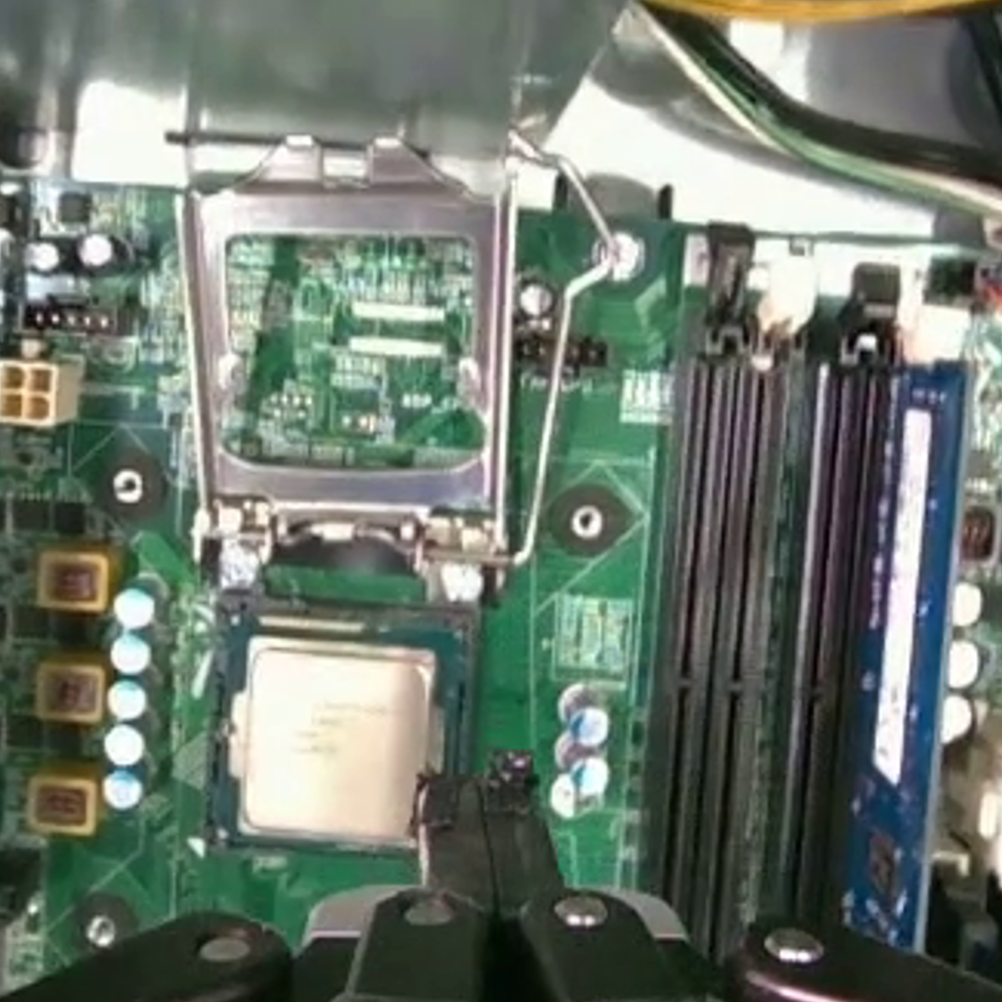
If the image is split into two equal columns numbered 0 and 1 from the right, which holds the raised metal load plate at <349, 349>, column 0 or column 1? Column 1
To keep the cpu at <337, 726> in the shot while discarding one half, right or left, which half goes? Right
